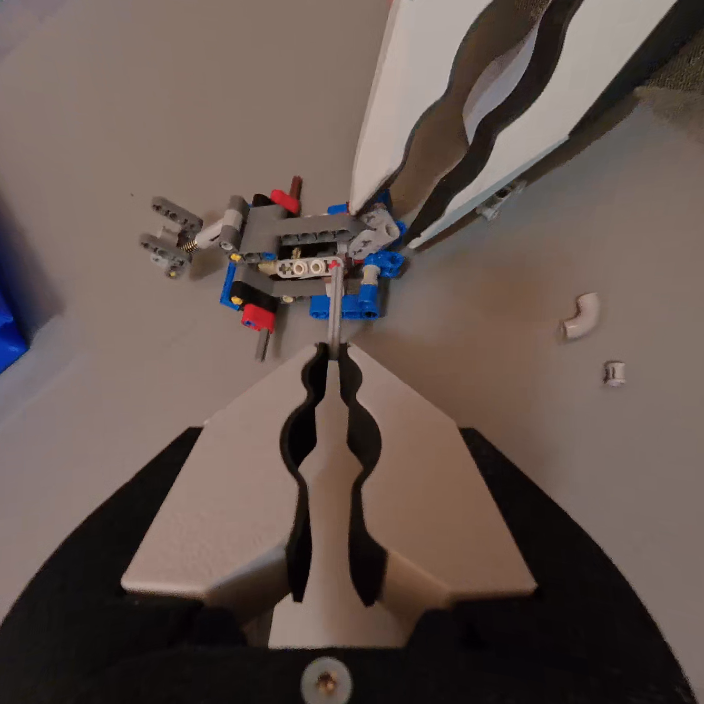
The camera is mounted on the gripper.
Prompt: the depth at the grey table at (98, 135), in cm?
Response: 27.0 cm

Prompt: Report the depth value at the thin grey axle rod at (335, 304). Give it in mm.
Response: 157 mm

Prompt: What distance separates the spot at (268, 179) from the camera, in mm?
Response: 235 mm

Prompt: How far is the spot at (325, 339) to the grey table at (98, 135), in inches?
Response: 8.0 in

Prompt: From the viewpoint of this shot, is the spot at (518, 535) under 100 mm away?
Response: yes

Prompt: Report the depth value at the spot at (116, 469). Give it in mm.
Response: 203 mm

